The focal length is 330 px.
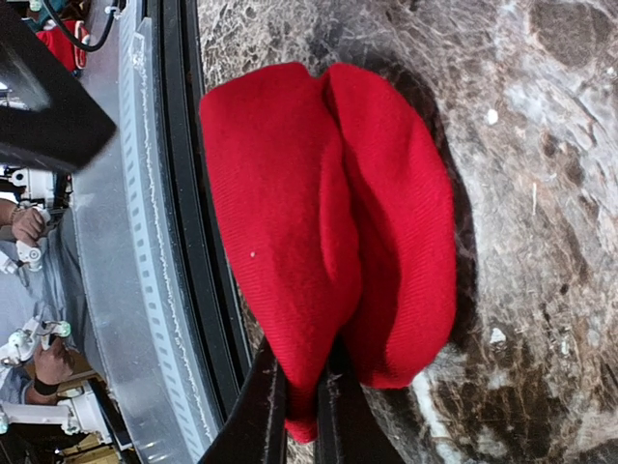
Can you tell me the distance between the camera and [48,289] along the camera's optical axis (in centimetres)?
68.5

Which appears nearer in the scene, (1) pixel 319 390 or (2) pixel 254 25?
(1) pixel 319 390

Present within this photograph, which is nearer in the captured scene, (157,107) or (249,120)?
(249,120)

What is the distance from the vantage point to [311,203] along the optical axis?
6.8 cm

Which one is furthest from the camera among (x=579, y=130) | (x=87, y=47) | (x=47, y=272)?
(x=47, y=272)

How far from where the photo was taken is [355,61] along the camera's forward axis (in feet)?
0.261

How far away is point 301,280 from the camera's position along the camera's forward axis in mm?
67

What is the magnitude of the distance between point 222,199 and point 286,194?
0.016 meters

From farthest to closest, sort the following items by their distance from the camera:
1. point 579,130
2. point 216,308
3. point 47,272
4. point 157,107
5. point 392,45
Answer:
point 47,272 > point 157,107 > point 216,308 > point 392,45 > point 579,130

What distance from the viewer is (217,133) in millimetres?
75

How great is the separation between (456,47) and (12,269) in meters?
0.967

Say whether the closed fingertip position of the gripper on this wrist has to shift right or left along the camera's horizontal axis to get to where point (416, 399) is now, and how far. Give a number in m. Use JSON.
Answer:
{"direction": "right", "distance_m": 0.031}

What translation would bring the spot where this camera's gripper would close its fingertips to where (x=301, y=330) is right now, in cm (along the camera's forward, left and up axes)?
(-1.5, 0.1, 1.0)

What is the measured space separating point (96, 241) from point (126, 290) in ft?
0.435

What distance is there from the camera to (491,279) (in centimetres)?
6.3

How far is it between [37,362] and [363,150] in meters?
0.922

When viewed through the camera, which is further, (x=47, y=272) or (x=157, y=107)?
(x=47, y=272)

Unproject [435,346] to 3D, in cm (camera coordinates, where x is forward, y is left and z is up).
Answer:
(6.7, -3.1, -2.5)

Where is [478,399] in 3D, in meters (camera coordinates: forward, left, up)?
(0.066, -0.044, -0.041)

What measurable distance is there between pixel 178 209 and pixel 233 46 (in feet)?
0.291

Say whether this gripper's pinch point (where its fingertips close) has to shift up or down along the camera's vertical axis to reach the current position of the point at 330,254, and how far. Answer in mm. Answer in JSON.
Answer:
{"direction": "up", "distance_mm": 25}

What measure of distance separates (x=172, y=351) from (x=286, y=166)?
0.173 metres

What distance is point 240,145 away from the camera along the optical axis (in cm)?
7.2

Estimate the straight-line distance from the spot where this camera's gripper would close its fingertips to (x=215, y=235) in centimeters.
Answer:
7.6

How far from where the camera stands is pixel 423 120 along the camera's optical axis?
0.070 metres

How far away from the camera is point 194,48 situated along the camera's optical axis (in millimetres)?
139

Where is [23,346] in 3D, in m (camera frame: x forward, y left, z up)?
(0.591, 0.685, -0.282)
